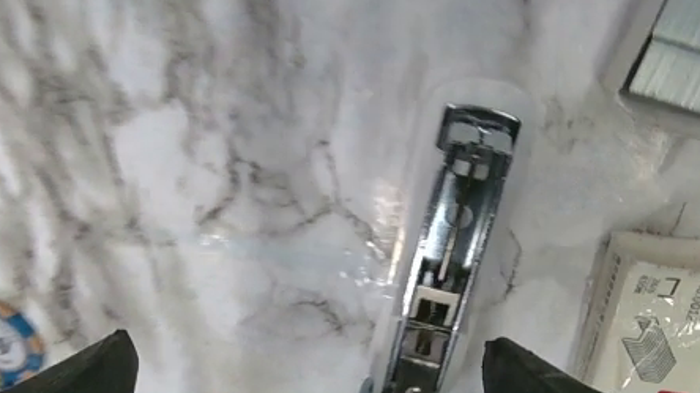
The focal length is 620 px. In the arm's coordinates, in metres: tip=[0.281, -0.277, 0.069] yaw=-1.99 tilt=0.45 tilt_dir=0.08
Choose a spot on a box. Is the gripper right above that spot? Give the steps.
Box: pixel (667, 295)
Spot straight below the gripper: (351, 255)
Gap right in the image: about 0.089 m
Gap up in the image: about 0.005 m, after correcting for the viewing angle (in raw pixels, the point is below the landing spot)
Image right, in the arm's axes = (cos(yaw), sin(yaw)) = (cos(-1.99), sin(-1.99)) = (-0.407, -0.913)
Image up, in the arm's axes = (-sin(yaw), cos(yaw)) = (0.913, -0.407)
Move = gap right * image right + gap up * image up = 0.089 * (-0.407, -0.913) + 0.005 * (0.913, -0.407) = (-0.032, -0.083) m
New position = tip + move = (0.281, -0.277) + (-0.032, -0.083) = (0.249, -0.360) m
Distance to move = sqrt((-0.032)^2 + (-0.083)^2) = 0.089 m
Lined up (within 0.02 m)? 0.089 >= 0.02, so no
